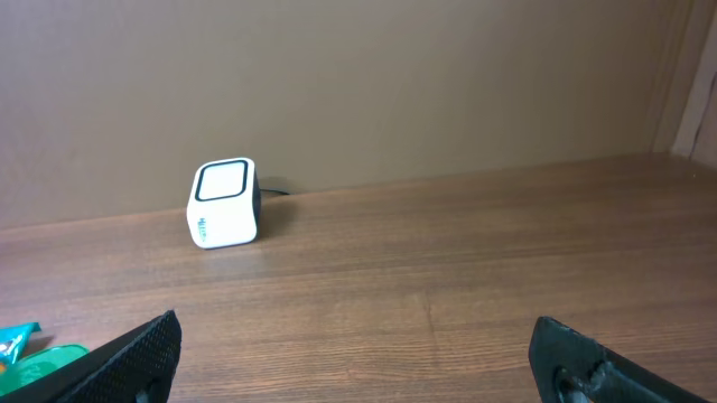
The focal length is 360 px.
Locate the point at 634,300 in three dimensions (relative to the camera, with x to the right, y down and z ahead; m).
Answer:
(0.257, 0.092, 0.331)

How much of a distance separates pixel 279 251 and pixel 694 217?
1.691ft

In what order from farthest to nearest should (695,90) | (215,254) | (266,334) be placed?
1. (695,90)
2. (215,254)
3. (266,334)

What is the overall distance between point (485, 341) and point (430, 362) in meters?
0.052

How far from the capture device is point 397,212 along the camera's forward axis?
1.755 feet

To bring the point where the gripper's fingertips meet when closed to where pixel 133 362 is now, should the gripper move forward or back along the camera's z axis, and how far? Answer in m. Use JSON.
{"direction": "back", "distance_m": 0.020}

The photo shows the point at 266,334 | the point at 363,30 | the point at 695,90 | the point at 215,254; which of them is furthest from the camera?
the point at 695,90

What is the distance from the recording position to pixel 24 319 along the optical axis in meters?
0.412

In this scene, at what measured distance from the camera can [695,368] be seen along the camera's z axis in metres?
0.267

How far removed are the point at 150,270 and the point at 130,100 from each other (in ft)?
0.907

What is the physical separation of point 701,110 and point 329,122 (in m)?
0.586

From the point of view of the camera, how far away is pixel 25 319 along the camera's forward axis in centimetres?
41.2

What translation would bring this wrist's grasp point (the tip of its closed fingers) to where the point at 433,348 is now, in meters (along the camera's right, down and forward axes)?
(0.067, 0.092, 0.215)

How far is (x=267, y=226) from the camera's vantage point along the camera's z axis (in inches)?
21.36

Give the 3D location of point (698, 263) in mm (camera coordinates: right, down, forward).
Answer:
(348, 64, 365)

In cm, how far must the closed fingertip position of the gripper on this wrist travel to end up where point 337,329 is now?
26.4

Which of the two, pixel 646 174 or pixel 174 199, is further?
pixel 174 199

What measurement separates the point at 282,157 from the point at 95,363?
559mm

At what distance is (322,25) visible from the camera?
52.1 centimetres

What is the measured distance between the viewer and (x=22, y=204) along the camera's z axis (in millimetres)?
636

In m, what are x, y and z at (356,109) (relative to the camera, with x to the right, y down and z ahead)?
(0.003, -0.145, 0.577)

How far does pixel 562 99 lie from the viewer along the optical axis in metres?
0.578

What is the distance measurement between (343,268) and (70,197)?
535 millimetres

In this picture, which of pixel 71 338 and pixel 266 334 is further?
pixel 71 338

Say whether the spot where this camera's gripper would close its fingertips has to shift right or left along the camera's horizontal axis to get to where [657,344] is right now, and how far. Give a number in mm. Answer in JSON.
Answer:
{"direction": "right", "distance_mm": 243}

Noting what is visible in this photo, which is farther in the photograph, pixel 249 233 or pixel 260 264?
pixel 249 233

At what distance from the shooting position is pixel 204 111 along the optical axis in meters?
0.573
